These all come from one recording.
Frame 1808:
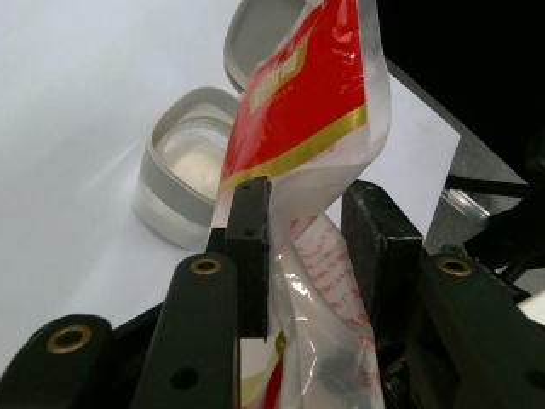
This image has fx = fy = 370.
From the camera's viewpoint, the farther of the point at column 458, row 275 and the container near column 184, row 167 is the container near column 184, row 167.
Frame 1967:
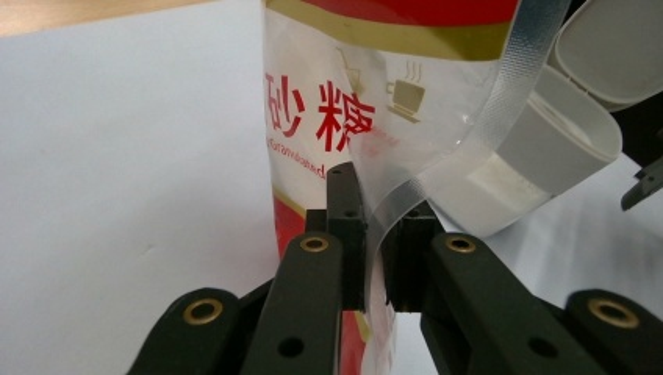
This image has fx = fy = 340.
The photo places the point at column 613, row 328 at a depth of 5.4 cm.
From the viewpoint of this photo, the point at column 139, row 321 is 14.8 cm away.
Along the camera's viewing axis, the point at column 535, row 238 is 29.0 cm out.
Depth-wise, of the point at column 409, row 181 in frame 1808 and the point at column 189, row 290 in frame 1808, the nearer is the point at column 189, row 290 in frame 1808.
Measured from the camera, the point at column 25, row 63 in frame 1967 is 19.7 cm away.
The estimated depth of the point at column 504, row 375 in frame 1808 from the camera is 5.1 cm.
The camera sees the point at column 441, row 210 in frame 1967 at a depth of 26.0 cm.
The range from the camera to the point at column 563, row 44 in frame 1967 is 23.3 cm.
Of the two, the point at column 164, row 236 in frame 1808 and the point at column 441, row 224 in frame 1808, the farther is the point at column 441, row 224 in frame 1808.
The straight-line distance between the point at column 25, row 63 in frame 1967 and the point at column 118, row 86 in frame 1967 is 4.7 cm.
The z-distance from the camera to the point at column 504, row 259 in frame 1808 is 55.0 cm.
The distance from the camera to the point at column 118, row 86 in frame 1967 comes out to 21.3 cm.
